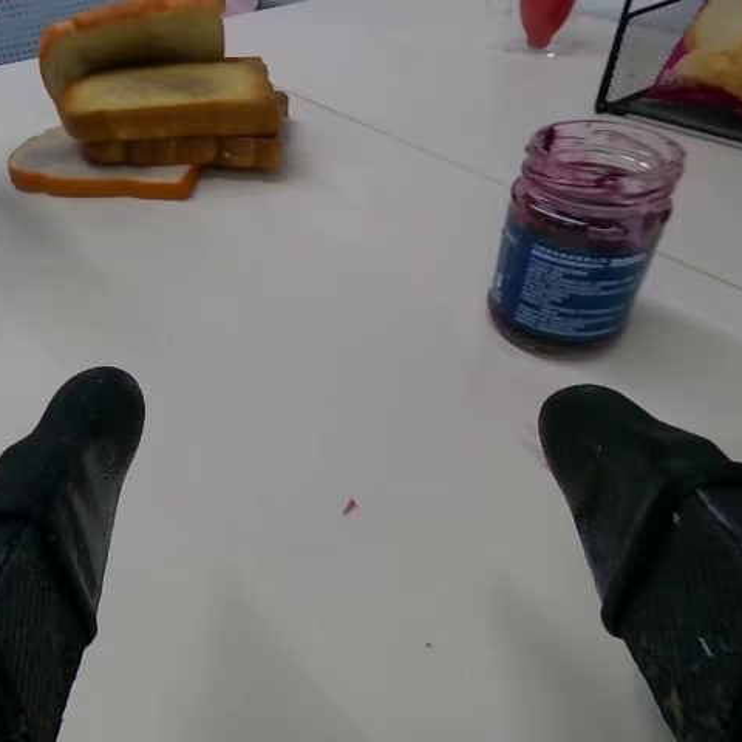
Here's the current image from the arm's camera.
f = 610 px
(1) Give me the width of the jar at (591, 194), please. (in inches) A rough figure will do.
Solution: about 2 inches
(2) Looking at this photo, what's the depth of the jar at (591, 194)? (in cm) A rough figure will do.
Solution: about 21 centimetres
